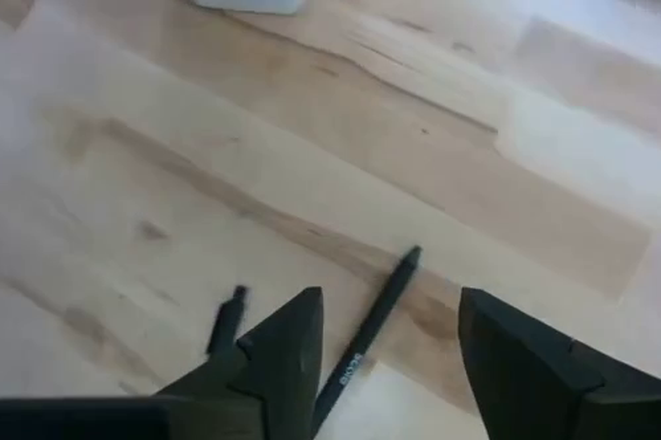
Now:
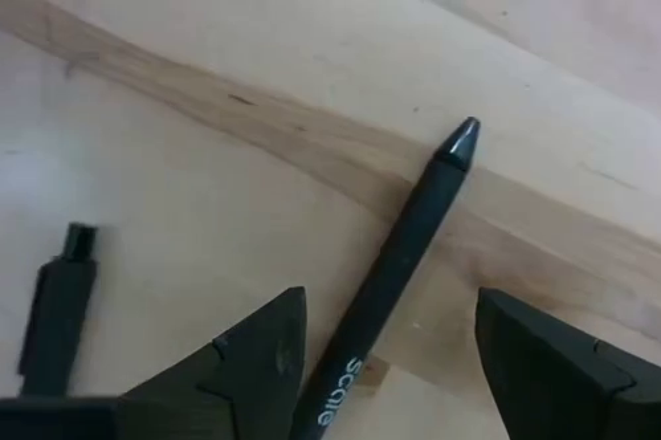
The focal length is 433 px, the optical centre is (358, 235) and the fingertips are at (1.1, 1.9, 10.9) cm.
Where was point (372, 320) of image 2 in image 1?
[368, 335]
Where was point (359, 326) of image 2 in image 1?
[362, 338]
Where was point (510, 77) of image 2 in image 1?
[436, 225]
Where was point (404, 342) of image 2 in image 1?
[384, 348]
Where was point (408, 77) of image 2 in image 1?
[389, 224]
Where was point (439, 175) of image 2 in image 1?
[402, 270]
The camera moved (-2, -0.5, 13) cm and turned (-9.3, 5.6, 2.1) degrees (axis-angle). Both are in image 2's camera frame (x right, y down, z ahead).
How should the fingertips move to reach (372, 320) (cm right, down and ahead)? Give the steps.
Same point in image 1: (368, 335)
Lens distortion: small
Without the rotation = (368, 335) rotated by (9.3, -5.6, -2.1) degrees = (328, 263)
Shift in y = 263 - 320 = -57 px
Pixels from centre = 263 - 235 = 28 px
Depth = (focal length * move down - pixels from centre * move ahead) / shift = (433 * (-0.5) - 28 * 13) / (-57) = (-216.5 - 364) / (-57) = -580.5 / (-57) = 10.2 cm
Right of the camera = (x - centre x) * depth / focal length = (372 - 358) * 10.2 / 433 = 0.3 cm
Down from the camera = (y - centre y) * depth / focal length = (320 - 235) * 10.2 / 433 = 2.0 cm
Offset = (right, down, depth) - fingertips = (0.3, 2.0, 10.2) - (1.1, 1.9, 10.9) = (-0.8, 0.1, -0.7) cm
Would the fingertips close on that exact spot? yes
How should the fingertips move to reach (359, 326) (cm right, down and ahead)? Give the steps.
Same point in image 1: (362, 338)
Lens distortion: small
Without the rotation = (362, 338) rotated by (9.3, -5.6, -2.1) degrees = (322, 267)
Shift in y = 267 - 326 = -59 px
Pixels from centre = 267 - 235 = 32 px
Depth = (focal length * move down - pixels from centre * move ahead) / shift = (433 * (-0.5) - 32 * 13) / (-59) = (-216.5 - 416) / (-59) = -632.5 / (-59) = 10.7 cm
Right of the camera = (x - centre x) * depth / focal length = (359 - 358) * 10.7 / 433 = 0.0 cm
Down from the camera = (y - centre y) * depth / focal length = (326 - 235) * 10.7 / 433 = 2.2 cm
Offset = (right, down, depth) - fingertips = (0.0, 2.2, 10.7) - (1.1, 1.9, 10.9) = (-1.1, 0.3, -0.2) cm
Would the fingertips close on that exact spot? yes
